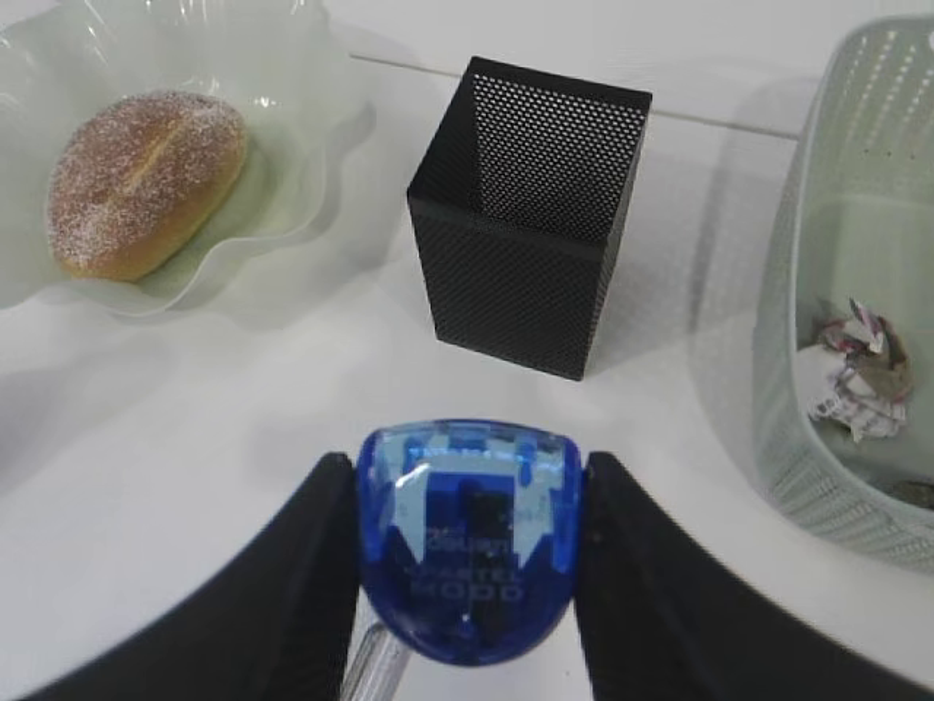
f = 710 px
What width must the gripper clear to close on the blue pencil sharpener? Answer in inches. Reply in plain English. It measures about 1.3 inches.
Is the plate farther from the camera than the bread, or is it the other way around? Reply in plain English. I think the plate.
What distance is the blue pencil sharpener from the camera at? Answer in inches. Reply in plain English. I'd estimate 4.2 inches.
